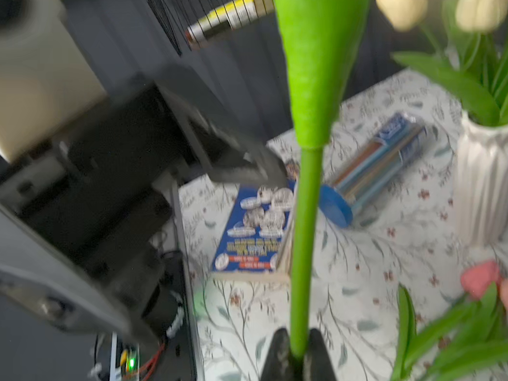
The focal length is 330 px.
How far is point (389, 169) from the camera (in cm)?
49.6
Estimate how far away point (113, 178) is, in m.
0.150
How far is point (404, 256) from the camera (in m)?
0.436
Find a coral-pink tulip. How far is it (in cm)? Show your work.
Pixel: (483, 274)
Endpoints: (465, 290), (498, 265)
Size in the image = sqrt((498 - 465)**2 + (290 - 265)**2) = 41 px
Physical size ~ 4.5 cm
Depth = focal length * physical size / size in the image = 330 * 4.5 / 41 = 36.2 cm
